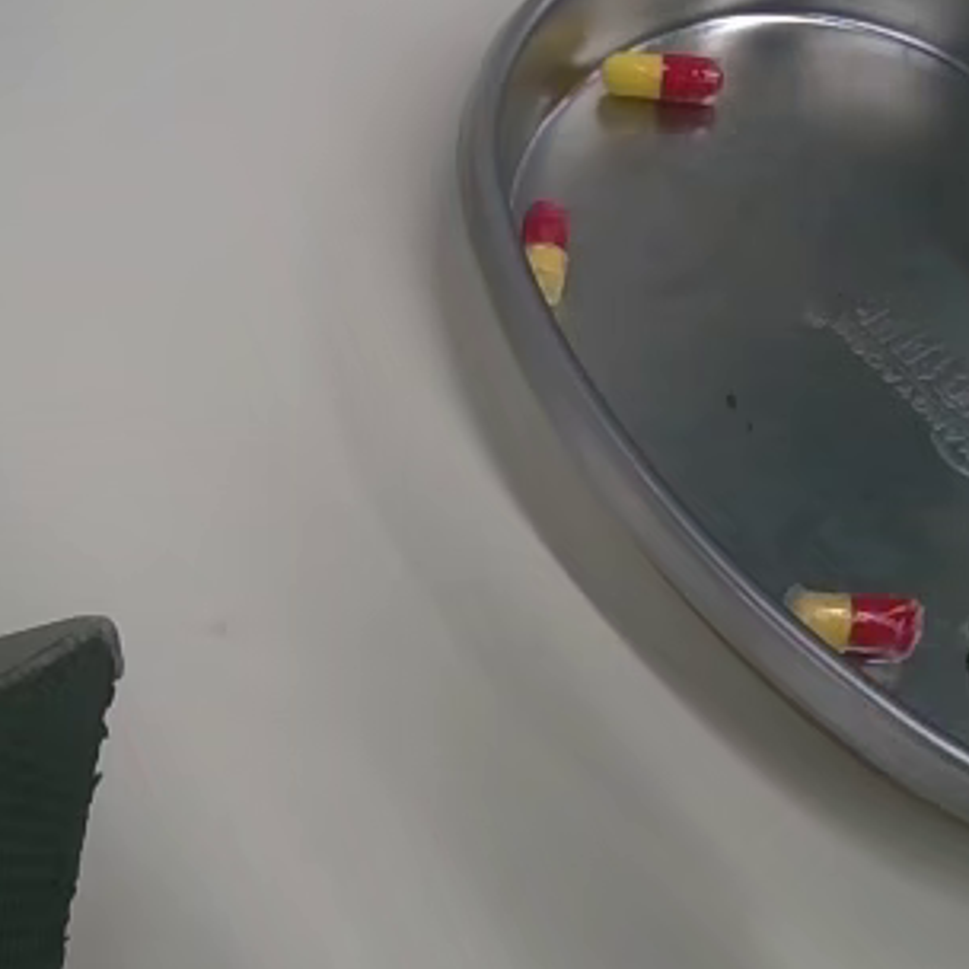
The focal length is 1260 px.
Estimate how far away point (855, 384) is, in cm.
19.1
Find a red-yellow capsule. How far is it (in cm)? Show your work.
Location: (639, 78)
Opposite edges: (603, 75), (721, 81)
Size in pixels = sqrt((721 - 603)**2 + (81 - 75)**2) = 118 px
Physical size ~ 2.0 cm
Distance = focal length * physical size / size in pixels = 1260 * 2.0 / 118 = 21.4 cm
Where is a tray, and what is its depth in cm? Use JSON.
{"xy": [957, 326], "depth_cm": 19.5}
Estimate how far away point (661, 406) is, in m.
0.19
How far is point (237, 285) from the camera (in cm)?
19.7
